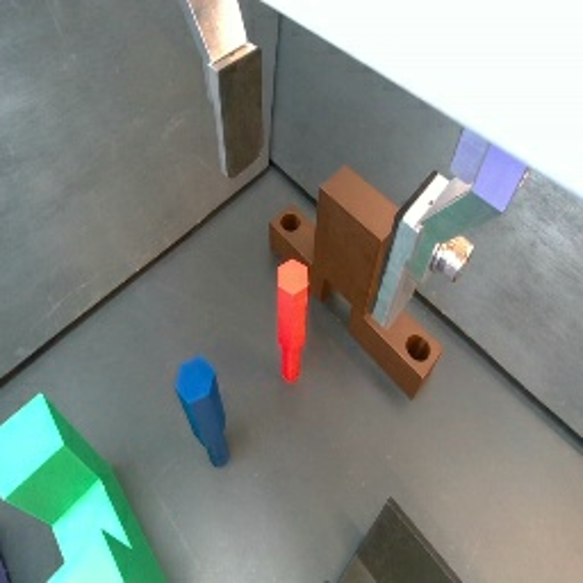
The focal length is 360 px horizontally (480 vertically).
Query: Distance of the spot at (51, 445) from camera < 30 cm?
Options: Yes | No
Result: Yes
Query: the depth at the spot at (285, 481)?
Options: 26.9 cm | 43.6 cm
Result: 26.9 cm
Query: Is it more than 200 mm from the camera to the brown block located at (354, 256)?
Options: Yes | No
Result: Yes
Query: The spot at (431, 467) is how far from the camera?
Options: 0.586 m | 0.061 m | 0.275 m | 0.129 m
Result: 0.275 m
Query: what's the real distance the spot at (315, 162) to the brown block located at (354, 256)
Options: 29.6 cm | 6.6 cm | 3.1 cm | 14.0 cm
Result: 14.0 cm
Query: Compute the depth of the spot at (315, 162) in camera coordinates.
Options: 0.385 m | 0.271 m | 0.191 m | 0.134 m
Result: 0.385 m
